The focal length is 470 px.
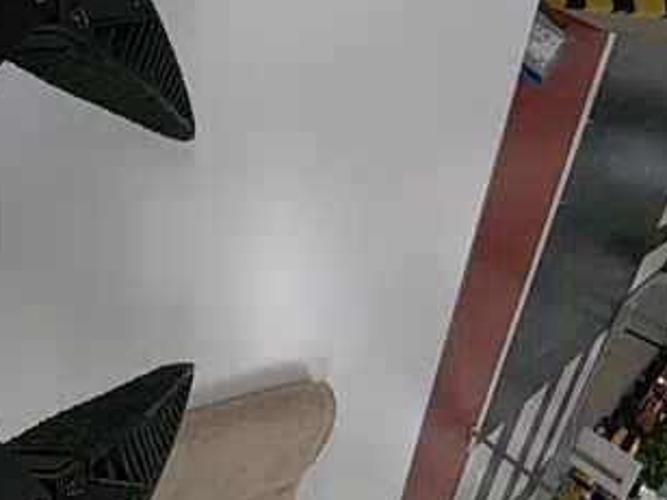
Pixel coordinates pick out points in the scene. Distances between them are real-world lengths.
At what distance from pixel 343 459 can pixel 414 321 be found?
0.17 meters

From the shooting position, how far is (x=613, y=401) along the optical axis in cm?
821.9

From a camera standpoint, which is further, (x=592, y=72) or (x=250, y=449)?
(x=592, y=72)

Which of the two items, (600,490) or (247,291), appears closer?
(247,291)

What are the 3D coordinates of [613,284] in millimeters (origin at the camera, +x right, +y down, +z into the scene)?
(3146, 389, 4971)

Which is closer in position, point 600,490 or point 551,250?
point 551,250

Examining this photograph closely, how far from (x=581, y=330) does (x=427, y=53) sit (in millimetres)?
5118

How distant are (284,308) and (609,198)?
12.998 ft

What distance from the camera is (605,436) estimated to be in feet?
26.50

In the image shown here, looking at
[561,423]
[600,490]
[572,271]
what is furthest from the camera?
[600,490]

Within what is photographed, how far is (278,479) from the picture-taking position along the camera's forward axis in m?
0.40

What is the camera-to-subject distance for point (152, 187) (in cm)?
25.6

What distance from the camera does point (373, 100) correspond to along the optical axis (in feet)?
1.10

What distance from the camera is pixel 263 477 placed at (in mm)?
389

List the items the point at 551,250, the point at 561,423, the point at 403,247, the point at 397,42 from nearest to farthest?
the point at 397,42
the point at 403,247
the point at 551,250
the point at 561,423

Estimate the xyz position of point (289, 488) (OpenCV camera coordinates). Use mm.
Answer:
(-40, 220, 436)

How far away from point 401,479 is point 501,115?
511mm

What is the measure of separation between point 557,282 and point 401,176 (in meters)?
3.53

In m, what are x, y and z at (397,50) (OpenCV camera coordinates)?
(0.046, -0.143, 0.332)

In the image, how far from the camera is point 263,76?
0.892 ft

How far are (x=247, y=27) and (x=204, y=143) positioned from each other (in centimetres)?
6.7

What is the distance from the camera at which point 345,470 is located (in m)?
0.54

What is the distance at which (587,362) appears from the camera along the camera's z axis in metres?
5.57
